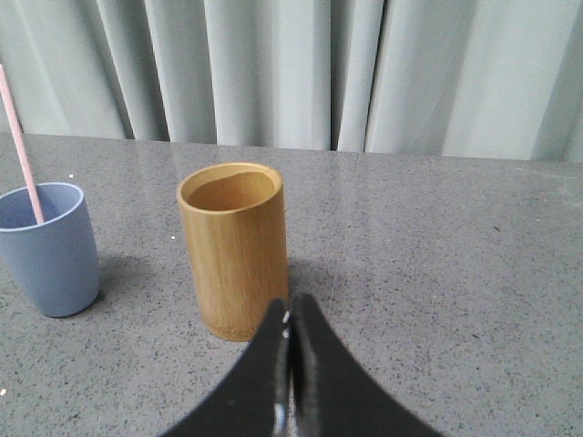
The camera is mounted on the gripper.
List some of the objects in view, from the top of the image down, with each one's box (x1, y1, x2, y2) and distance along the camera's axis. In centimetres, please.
- gray curtain: [0, 0, 583, 161]; 63.1 cm
- brown cup: [177, 162, 288, 341]; 30.8 cm
- blue cup: [0, 182, 98, 318]; 36.6 cm

